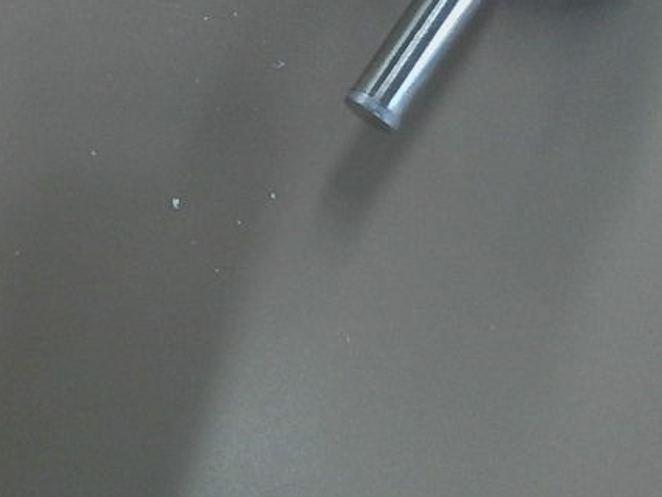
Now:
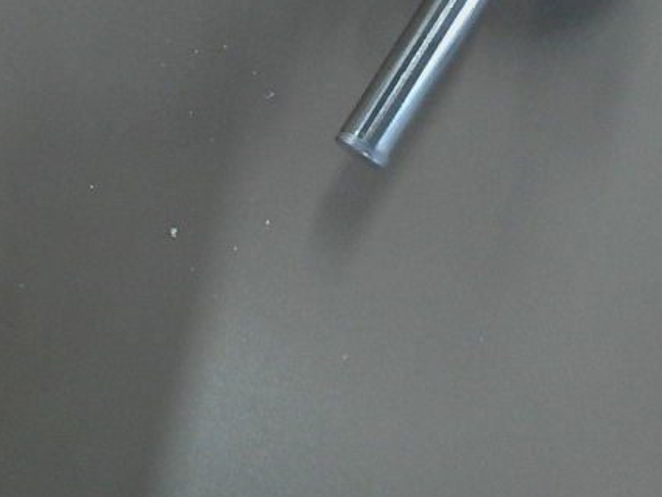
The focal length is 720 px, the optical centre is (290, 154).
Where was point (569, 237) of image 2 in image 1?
[586, 221]
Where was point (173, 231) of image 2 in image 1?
[175, 202]
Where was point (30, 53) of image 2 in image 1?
[37, 15]
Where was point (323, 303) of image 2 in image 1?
[328, 281]
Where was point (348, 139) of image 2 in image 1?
[358, 98]
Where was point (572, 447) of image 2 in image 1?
[585, 444]
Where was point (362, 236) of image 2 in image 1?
[370, 213]
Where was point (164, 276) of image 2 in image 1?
[164, 248]
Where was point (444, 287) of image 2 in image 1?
[455, 269]
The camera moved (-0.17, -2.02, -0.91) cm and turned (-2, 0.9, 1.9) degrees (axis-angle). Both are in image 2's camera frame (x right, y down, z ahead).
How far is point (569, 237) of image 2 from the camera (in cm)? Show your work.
In image 1: (586, 221)
Lens distortion: small
Without the rotation = (586, 221) rotated by (2, -0.9, -1.9) degrees = (574, 186)
Disparity in y = 186 - 237 = -51 px
Pixels from centre = 186 - 154 = 32 px
Depth = (focal length * move down - pixels from centre * move ahead) / disparity = (720 * (-2.02) - 32 * (-0.91)) / (-51) = (-1454.4 - (-29.12)) / (-51) = -1425.28 / (-51) = 27.9 cm
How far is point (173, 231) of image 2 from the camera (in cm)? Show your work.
In image 1: (175, 202)
Lens distortion: small
Without the rotation = (175, 202) rotated by (2, -0.9, -1.9) degrees = (165, 181)
Disparity in y = 181 - 231 = -50 px
Pixels from centre = 181 - 154 = 27 px
Depth = (focal length * move down - pixels from centre * move ahead) / disparity = (720 * (-2.02) - 27 * (-0.91)) / (-50) = (-1454.4 - (-24.57)) / (-50) = -1429.83 / (-50) = 28.6 cm
